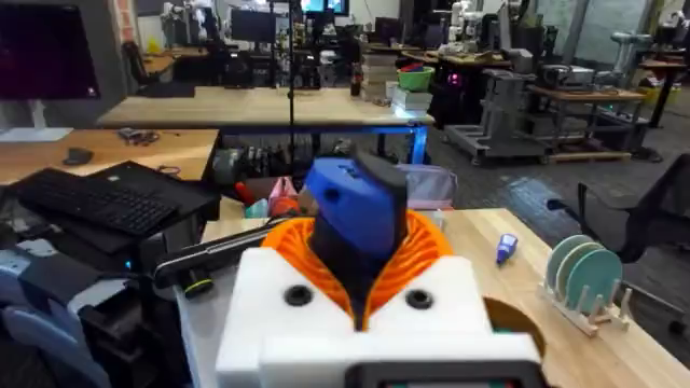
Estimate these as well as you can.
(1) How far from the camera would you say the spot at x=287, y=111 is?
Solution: Roughly 2131 millimeters.
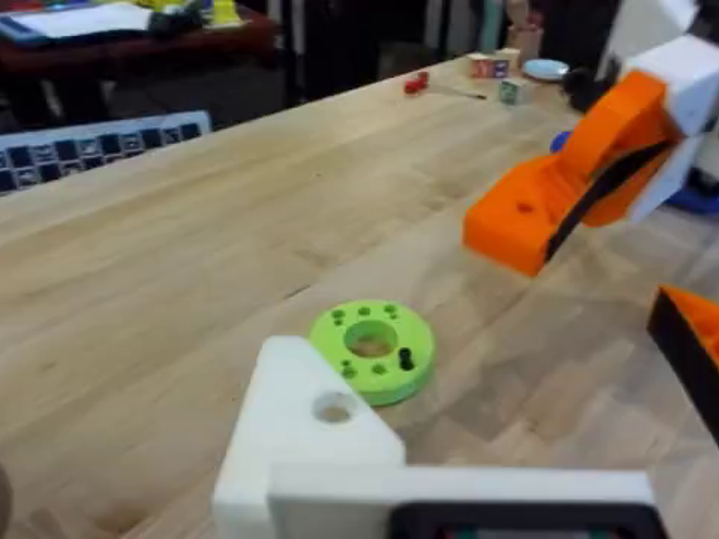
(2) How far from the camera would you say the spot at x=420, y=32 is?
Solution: Roughly 2511 millimeters.
